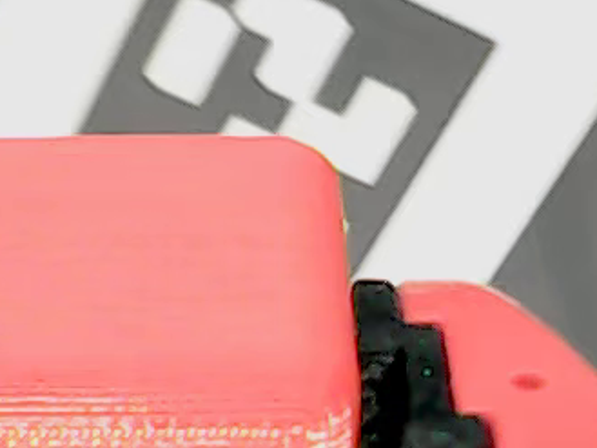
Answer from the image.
Operator: What's the range from the camera to the spot at pixel column 528, row 205?
Robot: From the viewpoint of this photo, the spot at pixel column 528, row 205 is 18.4 cm away.
Operator: Tell me if the spot at pixel column 407, row 116 is nearer to the camera than 7.7 cm.
Robot: No
Operator: How far is the spot at pixel column 262, row 17 from me, looking through this camera?
Robot: The spot at pixel column 262, row 17 lies at roughly 17.5 cm from the camera.
